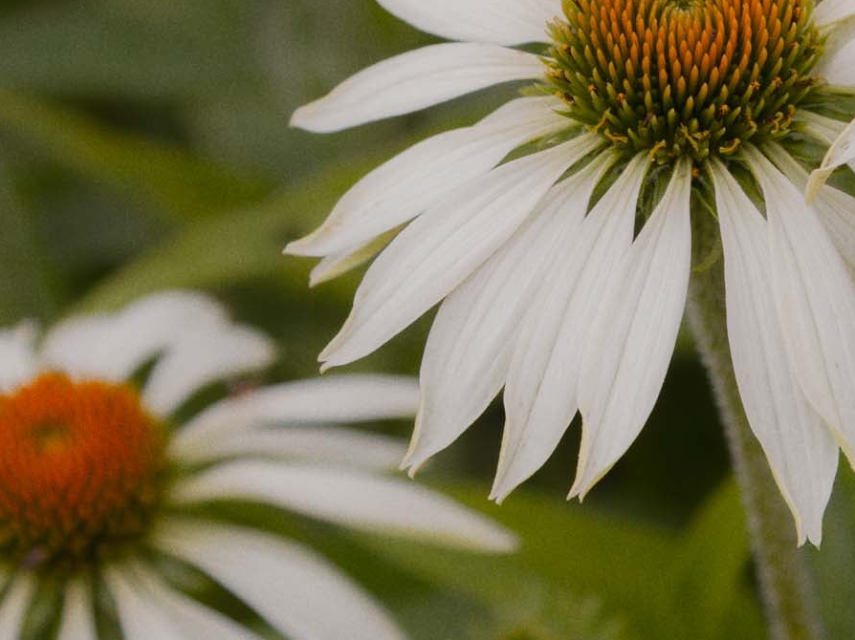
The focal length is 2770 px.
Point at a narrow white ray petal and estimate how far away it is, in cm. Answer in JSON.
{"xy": [769, 364], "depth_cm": 30.6}
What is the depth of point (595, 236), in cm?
31.6
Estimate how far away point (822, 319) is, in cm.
30.5
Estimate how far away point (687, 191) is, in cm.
32.0
